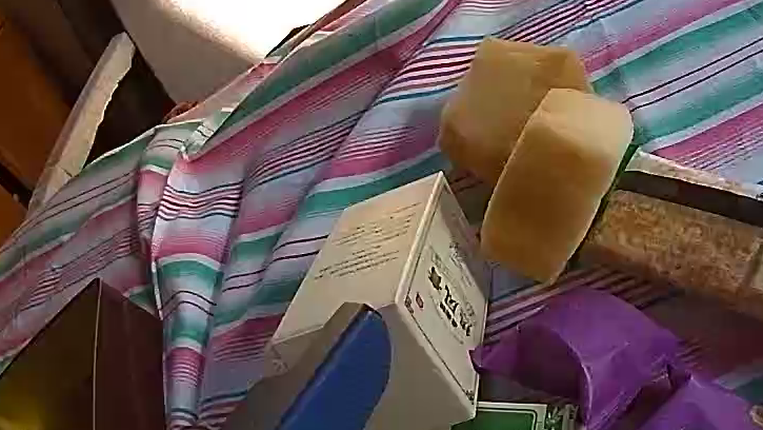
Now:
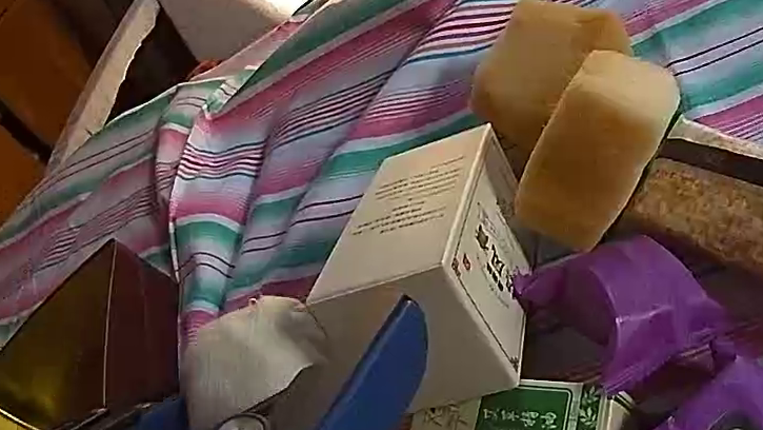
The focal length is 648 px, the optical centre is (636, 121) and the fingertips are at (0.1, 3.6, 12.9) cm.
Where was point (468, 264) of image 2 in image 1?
[421, 302]
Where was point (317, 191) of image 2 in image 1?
[293, 230]
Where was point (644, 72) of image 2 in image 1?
[601, 108]
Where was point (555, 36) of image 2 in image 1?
[516, 75]
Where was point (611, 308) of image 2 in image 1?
[571, 334]
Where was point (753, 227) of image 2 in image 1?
[707, 252]
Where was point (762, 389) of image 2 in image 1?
[718, 405]
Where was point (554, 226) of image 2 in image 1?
[515, 258]
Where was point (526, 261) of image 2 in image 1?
[482, 298]
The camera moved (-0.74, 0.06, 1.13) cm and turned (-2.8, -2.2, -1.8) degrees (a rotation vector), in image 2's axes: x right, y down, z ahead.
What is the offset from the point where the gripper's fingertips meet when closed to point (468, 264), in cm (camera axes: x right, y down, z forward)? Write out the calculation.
Same point in image 1: (421, 302)
Lens distortion: too large to triangulate
Depth by eye ≈ 18.5 cm
Right of the camera ≈ -5.0 cm
Down from the camera ≈ 4.2 cm
From the fingertips = (right, down, depth) - fingertips = (-5.0, 4.2, 18.5) - (0.1, 3.6, 12.9) = (-5.1, 0.6, 5.6) cm
Would closing now pinch that exact spot? no
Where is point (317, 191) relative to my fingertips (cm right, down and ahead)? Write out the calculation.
Same point in image 1: (293, 230)
Lens distortion: too large to triangulate
Depth by eye ≈ 31.1 cm
Right of the camera ≈ -16.9 cm
Down from the camera ≈ 3.7 cm
From the fingertips = (right, down, depth) - fingertips = (-16.9, 3.7, 31.1) - (0.1, 3.6, 12.9) = (-17.0, 0.1, 18.2) cm
Would closing now pinch that exact spot? no
